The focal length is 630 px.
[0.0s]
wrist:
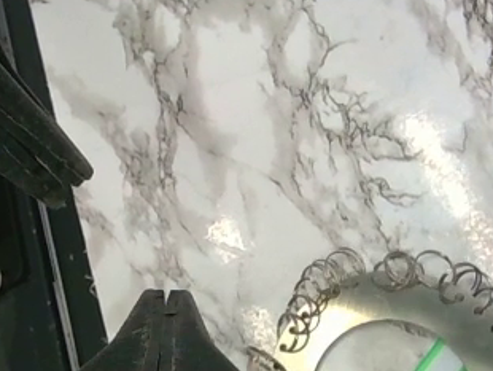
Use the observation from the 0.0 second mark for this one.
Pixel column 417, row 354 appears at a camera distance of 33.8 cm.
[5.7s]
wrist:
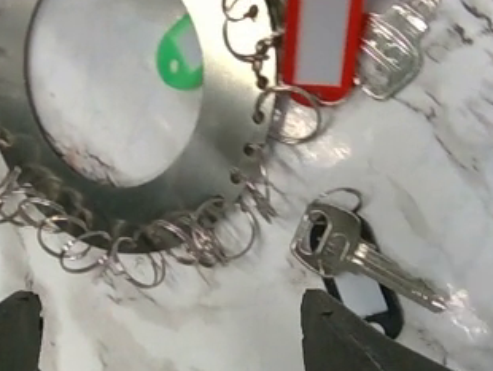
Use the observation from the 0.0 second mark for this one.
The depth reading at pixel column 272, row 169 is 40.6 cm.
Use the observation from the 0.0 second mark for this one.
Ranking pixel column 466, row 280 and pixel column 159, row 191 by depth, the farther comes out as pixel column 159, row 191.
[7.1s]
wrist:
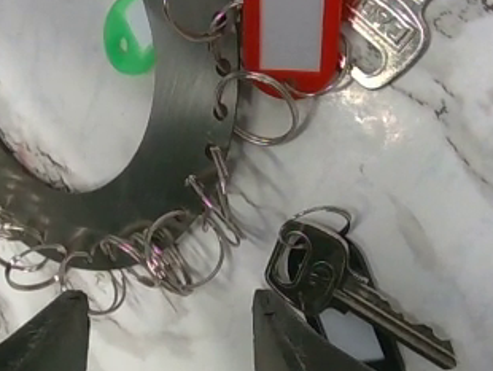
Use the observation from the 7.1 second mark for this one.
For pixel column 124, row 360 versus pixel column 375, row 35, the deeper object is pixel column 124, row 360.
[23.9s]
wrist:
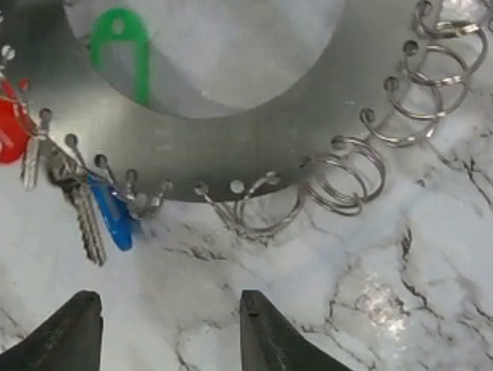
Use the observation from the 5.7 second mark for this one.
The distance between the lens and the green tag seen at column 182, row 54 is 22.5 cm.
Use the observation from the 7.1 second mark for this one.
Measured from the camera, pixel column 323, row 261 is 16.1 cm away.
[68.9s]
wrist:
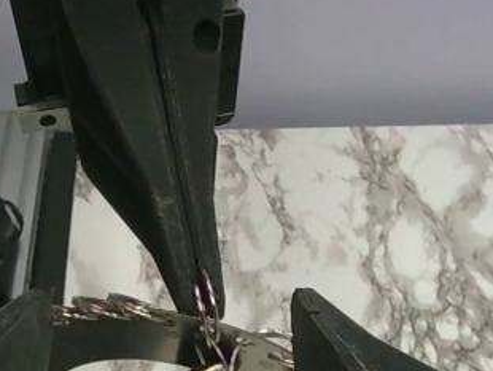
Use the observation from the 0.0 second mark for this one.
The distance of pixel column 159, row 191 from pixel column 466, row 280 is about 20.5 cm.
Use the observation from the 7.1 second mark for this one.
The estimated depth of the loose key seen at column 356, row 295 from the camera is 15.8 cm.
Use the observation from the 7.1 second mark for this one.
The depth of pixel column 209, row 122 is 16.8 cm.
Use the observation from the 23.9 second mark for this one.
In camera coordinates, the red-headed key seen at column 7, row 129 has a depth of 23.9 cm.
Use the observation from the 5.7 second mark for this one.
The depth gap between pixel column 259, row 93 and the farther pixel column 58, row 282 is 6.1 cm.
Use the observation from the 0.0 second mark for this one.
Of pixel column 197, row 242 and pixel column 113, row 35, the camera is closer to pixel column 197, row 242.
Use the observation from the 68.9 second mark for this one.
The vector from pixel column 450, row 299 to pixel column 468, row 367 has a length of 7.2 cm.
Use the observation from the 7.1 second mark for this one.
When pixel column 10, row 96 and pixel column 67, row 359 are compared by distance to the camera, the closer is pixel column 67, row 359.
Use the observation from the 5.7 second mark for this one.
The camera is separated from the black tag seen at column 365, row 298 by 21.1 cm.
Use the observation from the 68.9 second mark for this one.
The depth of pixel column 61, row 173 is 70.1 cm.
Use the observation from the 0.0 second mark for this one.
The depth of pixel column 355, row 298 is 35.9 cm.
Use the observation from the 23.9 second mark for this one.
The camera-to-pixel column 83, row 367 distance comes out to 11.7 cm.
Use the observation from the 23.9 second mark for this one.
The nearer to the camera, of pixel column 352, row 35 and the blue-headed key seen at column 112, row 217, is pixel column 352, row 35.
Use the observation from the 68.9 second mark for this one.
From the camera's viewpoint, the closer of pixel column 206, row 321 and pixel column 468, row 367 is pixel column 206, row 321.
